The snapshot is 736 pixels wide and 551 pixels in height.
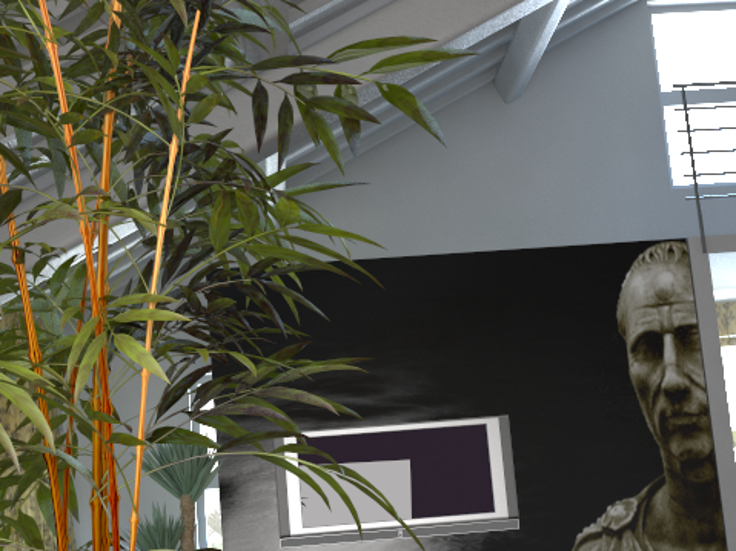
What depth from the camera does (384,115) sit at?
30.6 feet

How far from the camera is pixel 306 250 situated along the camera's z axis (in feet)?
31.5

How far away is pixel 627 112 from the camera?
10.0 metres

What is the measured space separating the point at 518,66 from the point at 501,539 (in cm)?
339

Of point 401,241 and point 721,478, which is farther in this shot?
point 401,241

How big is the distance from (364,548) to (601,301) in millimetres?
1985

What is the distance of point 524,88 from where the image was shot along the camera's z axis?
32.1 ft

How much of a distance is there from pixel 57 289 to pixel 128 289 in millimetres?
259

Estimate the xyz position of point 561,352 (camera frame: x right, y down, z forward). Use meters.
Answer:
(1.12, 0.45, 7.86)

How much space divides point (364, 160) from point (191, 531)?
415 cm

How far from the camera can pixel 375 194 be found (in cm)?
974

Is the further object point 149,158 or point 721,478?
point 721,478

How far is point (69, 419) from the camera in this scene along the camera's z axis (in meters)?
2.17

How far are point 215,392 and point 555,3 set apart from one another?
21.6 feet

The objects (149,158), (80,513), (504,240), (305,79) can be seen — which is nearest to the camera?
(305,79)

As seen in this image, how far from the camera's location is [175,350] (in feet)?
6.87

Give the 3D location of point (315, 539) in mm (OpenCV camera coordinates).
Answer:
(-289, 1463, 7501)

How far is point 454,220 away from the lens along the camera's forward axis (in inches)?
383

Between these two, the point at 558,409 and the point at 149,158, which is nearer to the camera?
the point at 149,158

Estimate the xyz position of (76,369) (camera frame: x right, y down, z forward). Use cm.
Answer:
(-47, 15, 221)

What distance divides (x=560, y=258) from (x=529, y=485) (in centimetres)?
134

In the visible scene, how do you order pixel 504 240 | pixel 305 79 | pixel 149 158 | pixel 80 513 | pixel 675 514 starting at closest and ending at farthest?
pixel 305 79 → pixel 149 158 → pixel 675 514 → pixel 80 513 → pixel 504 240

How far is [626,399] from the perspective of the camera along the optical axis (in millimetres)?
7824
